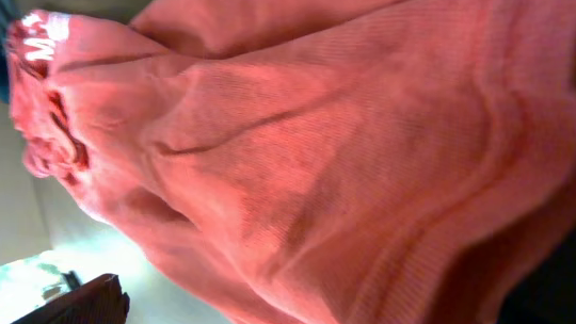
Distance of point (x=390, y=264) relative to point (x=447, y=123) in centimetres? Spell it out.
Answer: three centimetres
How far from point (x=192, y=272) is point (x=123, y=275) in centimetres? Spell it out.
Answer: twenty-six centimetres
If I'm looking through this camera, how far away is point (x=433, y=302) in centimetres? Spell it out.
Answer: six centimetres
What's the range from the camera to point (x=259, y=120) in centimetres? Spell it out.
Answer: eleven centimetres
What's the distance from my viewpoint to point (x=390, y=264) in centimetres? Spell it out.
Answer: six centimetres
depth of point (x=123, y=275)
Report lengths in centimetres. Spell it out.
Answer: forty centimetres
